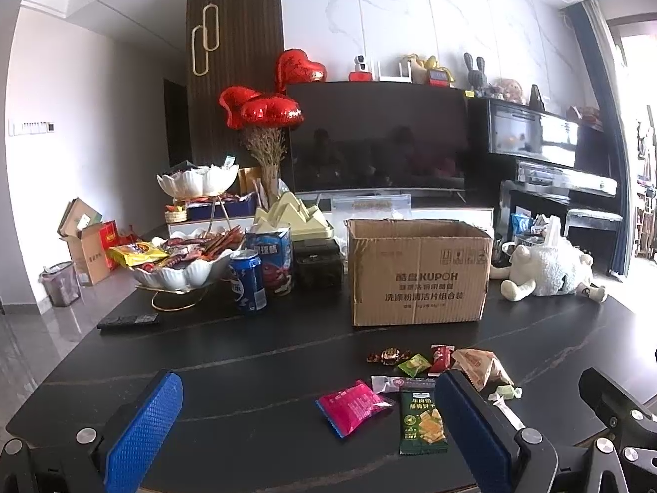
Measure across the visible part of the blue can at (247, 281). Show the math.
Physical size ≈ 6.0 cm
Endpoints: (231, 284), (263, 280)
Apparent size = √((263 - 231)² + (284 - 280)²) = 32 px
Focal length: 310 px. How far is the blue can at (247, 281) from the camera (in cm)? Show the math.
Depth = focal length · physical size / apparent size = 310 · 6.0 / 32 = 58.1 cm
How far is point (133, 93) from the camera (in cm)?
250.4
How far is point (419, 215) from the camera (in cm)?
160.6
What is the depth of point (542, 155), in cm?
156.1
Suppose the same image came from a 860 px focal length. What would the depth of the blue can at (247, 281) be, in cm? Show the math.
Depth = focal length · physical size / apparent size = 860 · 6.0 / 32 = 161.2 cm
